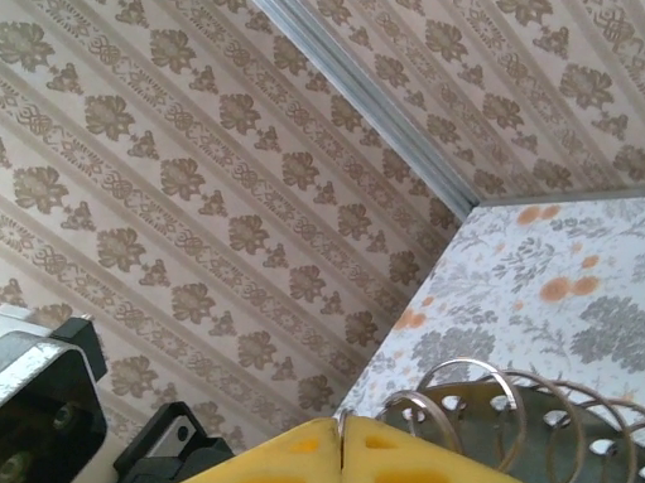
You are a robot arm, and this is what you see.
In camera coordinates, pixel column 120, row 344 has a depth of 74.5 cm.
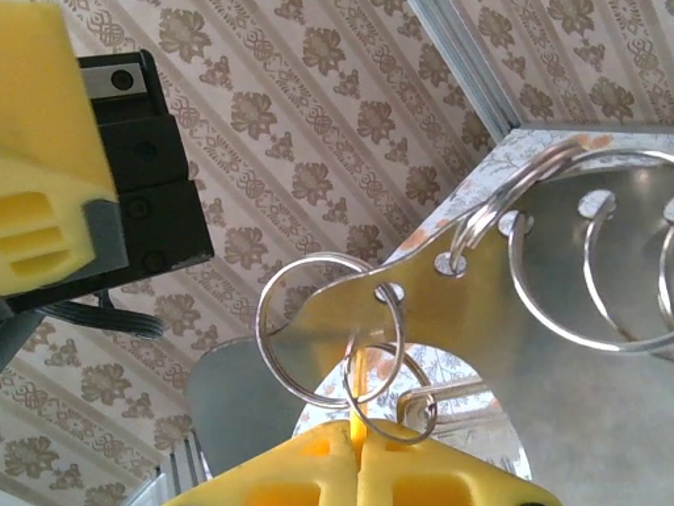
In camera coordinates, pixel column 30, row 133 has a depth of 7.3 cm.
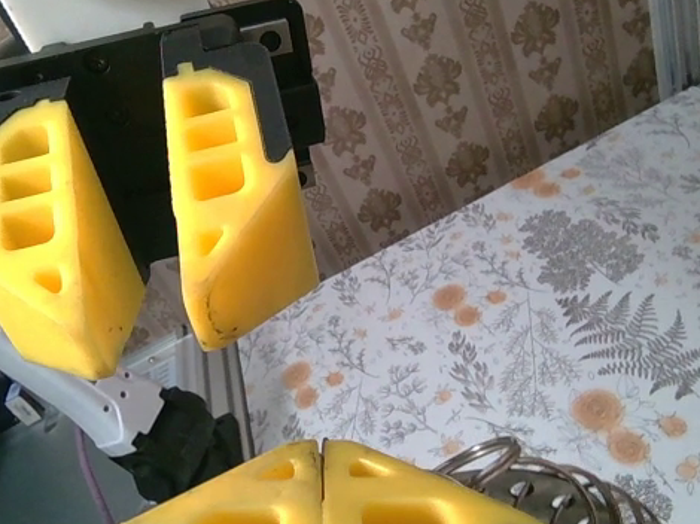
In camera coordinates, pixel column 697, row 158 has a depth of 69.7 cm.
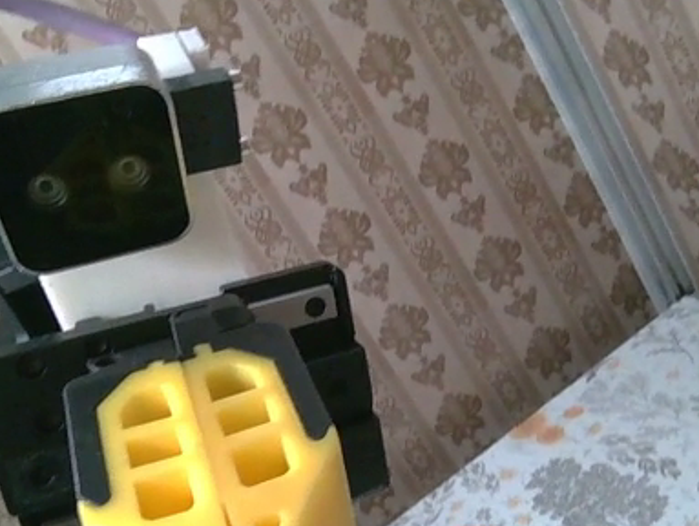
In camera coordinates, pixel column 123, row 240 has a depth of 16.8 cm.
